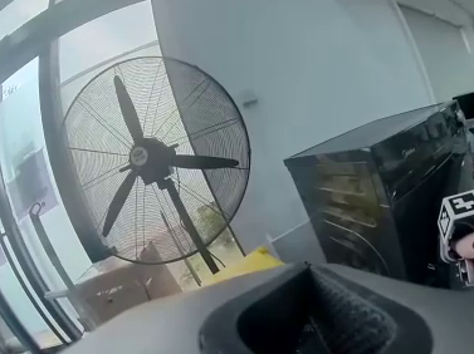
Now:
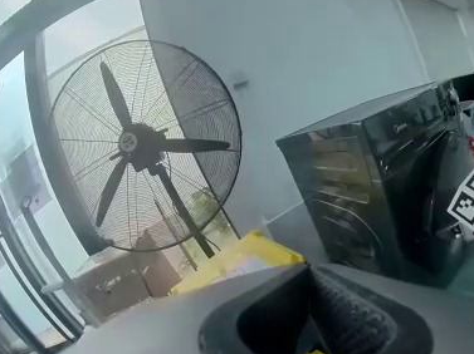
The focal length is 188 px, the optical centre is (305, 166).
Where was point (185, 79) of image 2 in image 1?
[196, 97]
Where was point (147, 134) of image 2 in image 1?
[158, 149]
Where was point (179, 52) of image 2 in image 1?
[191, 69]
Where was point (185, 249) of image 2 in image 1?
[189, 263]
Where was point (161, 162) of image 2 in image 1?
[170, 177]
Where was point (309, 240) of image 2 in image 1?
[314, 259]
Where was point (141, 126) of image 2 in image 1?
[152, 140]
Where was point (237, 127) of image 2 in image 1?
[246, 145]
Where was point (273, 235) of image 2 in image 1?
[278, 253]
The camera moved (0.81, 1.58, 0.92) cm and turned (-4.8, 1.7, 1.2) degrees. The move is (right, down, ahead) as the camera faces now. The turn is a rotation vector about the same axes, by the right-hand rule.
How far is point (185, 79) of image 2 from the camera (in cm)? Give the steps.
Same point in image 1: (196, 97)
Lens distortion: too large to triangulate
Depth ≈ 65.4 cm
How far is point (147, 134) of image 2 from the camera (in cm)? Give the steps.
Same point in image 1: (158, 149)
Lens distortion: too large to triangulate
Depth ≈ 60.1 cm
